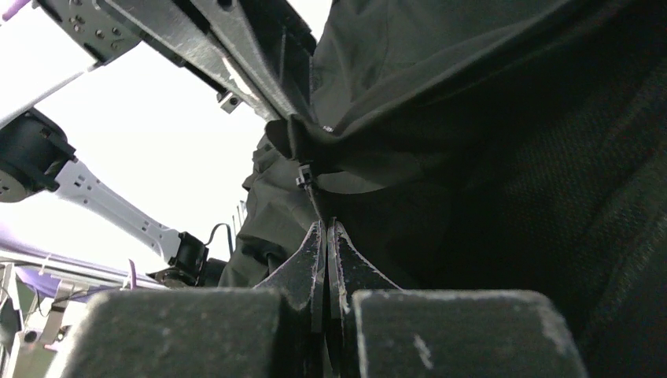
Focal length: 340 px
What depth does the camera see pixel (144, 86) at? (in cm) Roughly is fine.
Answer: about 75 centimetres
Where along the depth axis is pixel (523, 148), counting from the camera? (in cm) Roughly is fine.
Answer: about 20 centimetres
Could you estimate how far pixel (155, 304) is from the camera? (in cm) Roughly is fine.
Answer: about 3 centimetres
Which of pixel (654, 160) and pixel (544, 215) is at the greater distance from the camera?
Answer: pixel (544, 215)
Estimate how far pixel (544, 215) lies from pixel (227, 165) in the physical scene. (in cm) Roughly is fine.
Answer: about 78 centimetres
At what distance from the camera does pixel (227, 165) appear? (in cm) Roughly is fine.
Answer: about 86 centimetres
